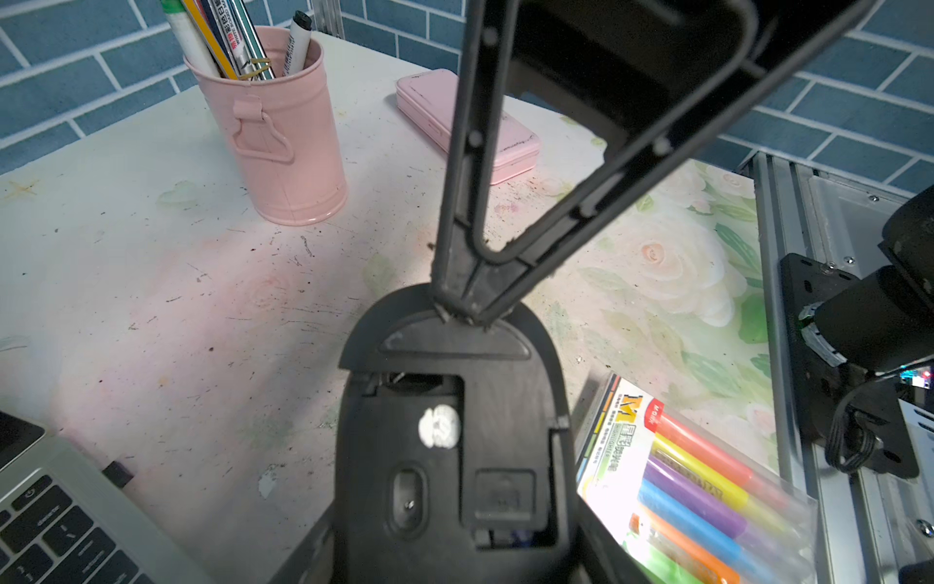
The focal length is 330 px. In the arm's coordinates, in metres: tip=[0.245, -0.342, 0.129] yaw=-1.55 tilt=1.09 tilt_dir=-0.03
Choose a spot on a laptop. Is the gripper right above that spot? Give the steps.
Laptop: pixel (76, 536)
Where the gripper would land: (437, 531)
Error right in the image: about -0.190 m
Error up in the image: about -0.003 m
Image right, in the arm's axes = (cos(yaw), sin(yaw)) = (cos(-1.55), sin(-1.55)) = (0.021, -1.000)
Image up, in the arm's axes = (-sin(yaw), cos(yaw)) = (1.000, 0.021)
Move = error right * image right + error up * image up = -0.190 * (0.021, -1.000) + (-0.003) * (1.000, 0.021) = (-0.007, 0.190) m
Target = tip + move = (0.245, -0.342) + (-0.007, 0.190) = (0.238, -0.152) m
Distance to move = sqrt((-0.007)^2 + 0.190^2) = 0.190 m
Lined up (within 0.02 m)? 0.190 >= 0.02, so no
